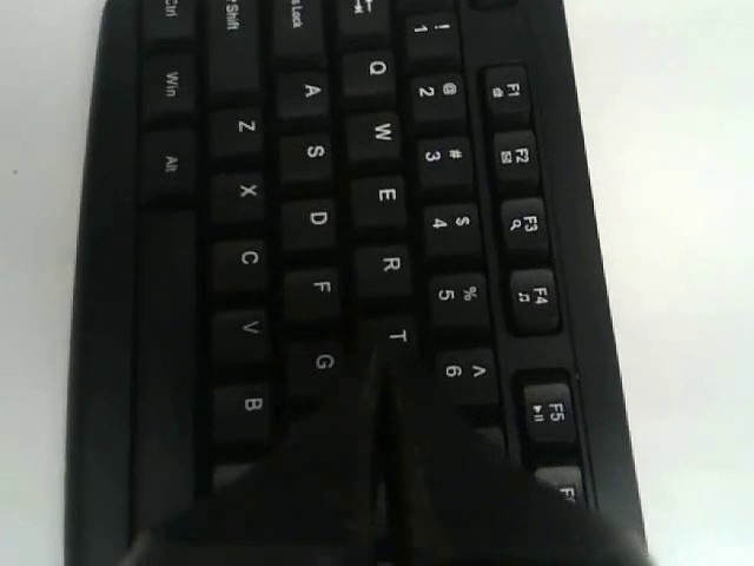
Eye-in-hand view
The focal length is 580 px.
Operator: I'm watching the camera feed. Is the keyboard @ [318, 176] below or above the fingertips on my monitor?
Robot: above
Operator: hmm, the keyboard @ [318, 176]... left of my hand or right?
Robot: left
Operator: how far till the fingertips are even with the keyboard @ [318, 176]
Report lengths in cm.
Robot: 5.3 centimetres
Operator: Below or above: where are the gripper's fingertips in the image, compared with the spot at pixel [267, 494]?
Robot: above
